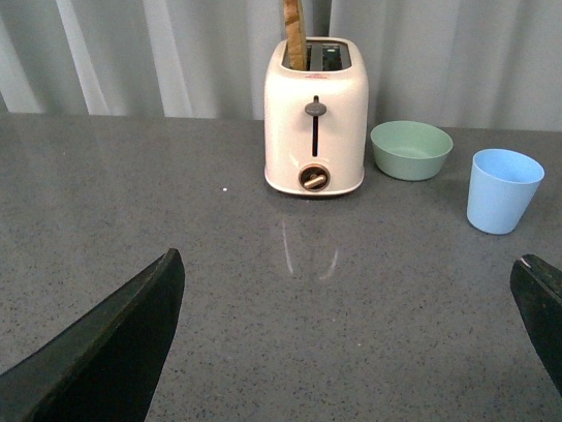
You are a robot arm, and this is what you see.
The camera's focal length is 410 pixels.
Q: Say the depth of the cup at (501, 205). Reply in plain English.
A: The camera is separated from the cup at (501, 205) by 47.3 centimeters.
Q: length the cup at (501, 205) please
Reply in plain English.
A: The longest measurement of the cup at (501, 205) is around 10.4 centimeters.
